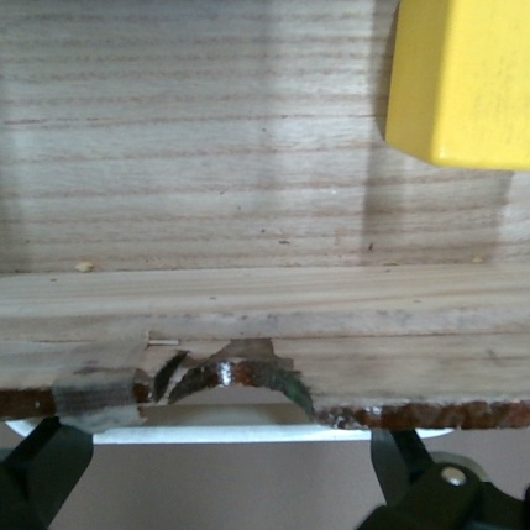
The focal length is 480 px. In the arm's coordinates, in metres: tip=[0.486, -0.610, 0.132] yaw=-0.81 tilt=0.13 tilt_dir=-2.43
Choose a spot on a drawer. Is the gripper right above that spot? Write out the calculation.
Drawer: pixel (171, 159)
Going straight down, the gripper lands at: (236, 366)
Error right in the image ≈ -0.021 m
Error up in the image ≈ 0.087 m
Image right, in the arm's axes = (cos(yaw), sin(yaw)) = (cos(-0.81), sin(-0.81)) = (0.689, -0.724)
Image up, in the arm's axes = (-sin(yaw), cos(yaw)) = (0.724, 0.689)
Move = error right × image right + error up × image up = -0.021 × (0.689, -0.724) + 0.087 × (0.724, 0.689) = (0.049, 0.075) m
Goal = tip + move = (0.486, -0.610) + (0.049, 0.075) = (0.535, -0.535) m
Distance to move = √(0.049² + 0.075²) = 0.090 m
Lined up (within 0.02 m)? 0.090 ≥ 0.02, so no
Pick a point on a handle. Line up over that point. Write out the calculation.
Handle: pixel (232, 434)
Going straight down, the gripper lands at: (236, 366)
Error right in the image ≈ -0.003 m
Error up in the image ≈ -0.030 m
Image right, in the arm's axes = (cos(yaw), sin(yaw)) = (cos(-0.81), sin(-0.81)) = (0.689, -0.724)
Image up, in the arm's axes = (-sin(yaw), cos(yaw)) = (0.724, 0.689)
Move = error right × image right + error up × image up = -0.003 × (0.689, -0.724) + (-0.030) × (0.724, 0.689) = (-0.024, -0.018) m
Goal = tip + move = (0.486, -0.610) + (-0.024, -0.018) = (0.462, -0.628) m
Distance to move = √((-0.024)² + (-0.018)²) = 0.030 m
Lined up before moving (within 0.02 m)? 0.030 ≥ 0.02, so no
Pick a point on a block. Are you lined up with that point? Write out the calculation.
Block: pixel (515, 59)
Going straight down, the gripper lands at: (236, 366)
Error right in the image ≈ 0.083 m
Error up in the image ≈ 0.115 m
Image right, in the arm's axes = (cos(yaw), sin(yaw)) = (cos(-0.81), sin(-0.81)) = (0.689, -0.724)
Image up, in the arm's axes = (-sin(yaw), cos(yaw)) = (0.724, 0.689)
Move = error right × image right + error up × image up = 0.083 × (0.689, -0.724) + 0.115 × (0.724, 0.689) = (0.140, 0.019) m
Goal = tip + move = (0.486, -0.610) + (0.140, 0.019) = (0.626, -0.591) m
Distance to move = √(0.140² + 0.019²) = 0.141 m
Lined up (within 0.02 m)? 0.141 ≥ 0.02, so no
